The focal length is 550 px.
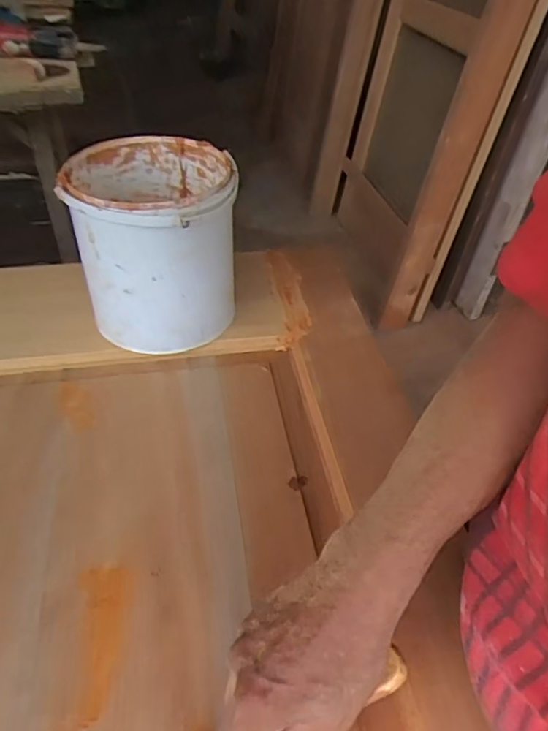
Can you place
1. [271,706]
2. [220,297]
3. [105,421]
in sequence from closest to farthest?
[271,706]
[105,421]
[220,297]

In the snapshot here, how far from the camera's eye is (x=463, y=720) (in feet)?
1.236

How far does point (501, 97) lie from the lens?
4.750ft

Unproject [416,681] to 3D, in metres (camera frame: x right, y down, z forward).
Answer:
(0.103, 0.227, 0.394)

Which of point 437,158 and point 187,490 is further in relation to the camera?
point 437,158

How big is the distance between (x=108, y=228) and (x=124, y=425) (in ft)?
0.654

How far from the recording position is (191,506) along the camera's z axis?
0.501 meters

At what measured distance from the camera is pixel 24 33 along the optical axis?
49.36 inches

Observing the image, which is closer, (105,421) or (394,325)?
(105,421)

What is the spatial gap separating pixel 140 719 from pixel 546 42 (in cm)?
164.0

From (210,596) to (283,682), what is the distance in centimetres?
15.6

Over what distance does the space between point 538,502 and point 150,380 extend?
44.2 cm

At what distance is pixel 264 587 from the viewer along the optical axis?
452 millimetres

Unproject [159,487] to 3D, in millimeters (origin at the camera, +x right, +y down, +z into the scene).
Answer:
(-108, 115, 516)

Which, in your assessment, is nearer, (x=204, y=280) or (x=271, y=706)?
(x=271, y=706)

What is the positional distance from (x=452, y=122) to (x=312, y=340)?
3.538ft

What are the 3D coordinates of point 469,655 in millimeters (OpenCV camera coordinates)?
(133, 197, 372)

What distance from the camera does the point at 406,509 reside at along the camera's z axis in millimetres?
319

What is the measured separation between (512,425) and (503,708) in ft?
0.581

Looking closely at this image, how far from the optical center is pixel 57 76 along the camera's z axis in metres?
1.201

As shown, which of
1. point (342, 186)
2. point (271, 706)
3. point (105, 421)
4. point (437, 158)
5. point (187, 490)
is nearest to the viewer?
point (271, 706)

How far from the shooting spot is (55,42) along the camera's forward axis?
1247mm

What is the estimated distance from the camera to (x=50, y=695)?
0.384m
